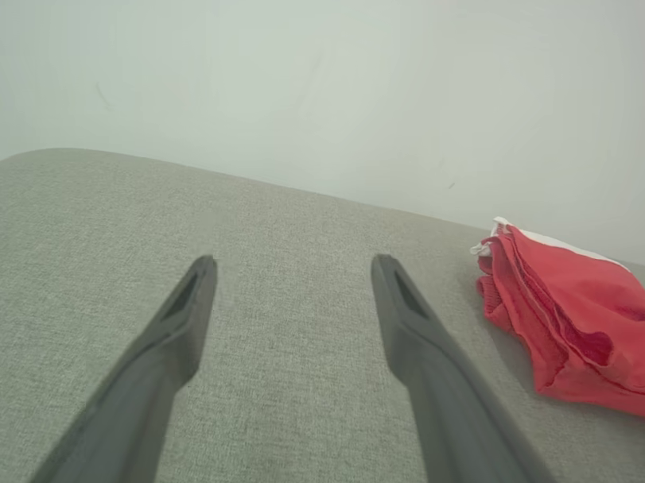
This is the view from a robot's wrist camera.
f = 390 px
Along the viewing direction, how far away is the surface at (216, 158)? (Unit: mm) The depth of the surface at (216, 158) is 636 mm.
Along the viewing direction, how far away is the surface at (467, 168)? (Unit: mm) The depth of the surface at (467, 168) is 656 mm.
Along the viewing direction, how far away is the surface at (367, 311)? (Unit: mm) The depth of the surface at (367, 311) is 285 mm.
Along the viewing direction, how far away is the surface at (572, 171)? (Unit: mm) The depth of the surface at (572, 171) is 662 mm.
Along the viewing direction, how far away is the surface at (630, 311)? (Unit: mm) The depth of the surface at (630, 311) is 308 mm.
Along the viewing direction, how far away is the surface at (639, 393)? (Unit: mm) The depth of the surface at (639, 393) is 241 mm.
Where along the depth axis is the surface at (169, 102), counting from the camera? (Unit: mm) The surface at (169, 102) is at a depth of 591 mm.
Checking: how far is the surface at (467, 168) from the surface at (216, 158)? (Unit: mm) The distance separating the surface at (467, 168) and the surface at (216, 158) is roughly 415 mm.
